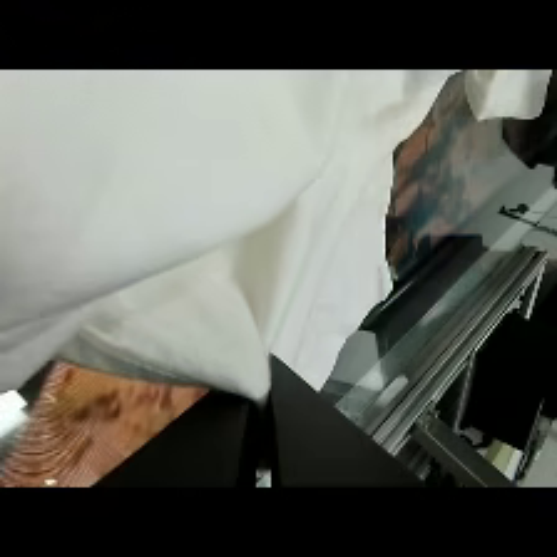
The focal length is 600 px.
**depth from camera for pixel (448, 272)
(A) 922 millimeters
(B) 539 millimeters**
(B) 539 millimeters

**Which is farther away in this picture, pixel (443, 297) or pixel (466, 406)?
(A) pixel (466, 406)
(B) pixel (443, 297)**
(A) pixel (466, 406)

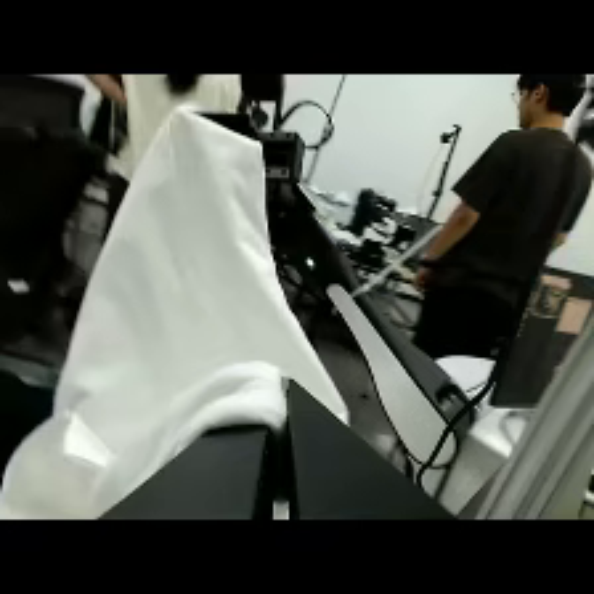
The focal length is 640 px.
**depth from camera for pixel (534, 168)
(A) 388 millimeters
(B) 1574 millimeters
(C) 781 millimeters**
(B) 1574 millimeters

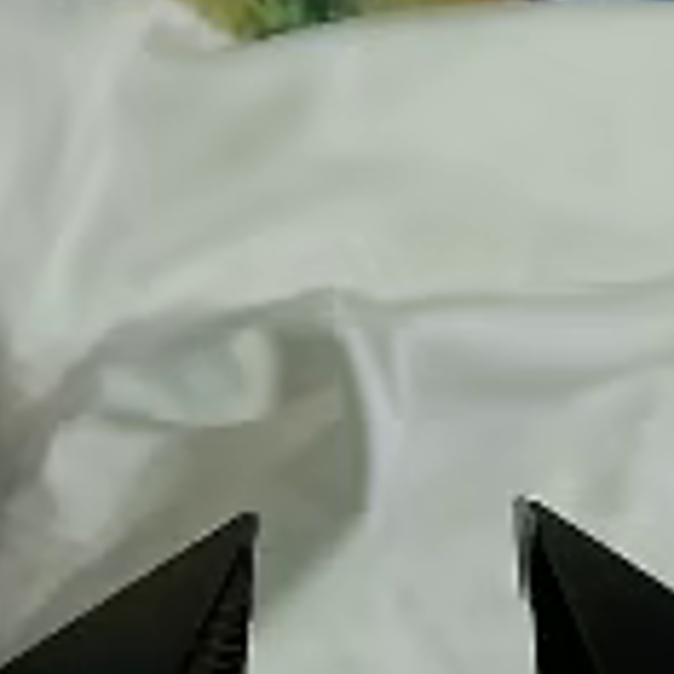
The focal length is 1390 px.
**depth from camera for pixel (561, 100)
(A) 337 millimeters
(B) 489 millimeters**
(A) 337 millimeters

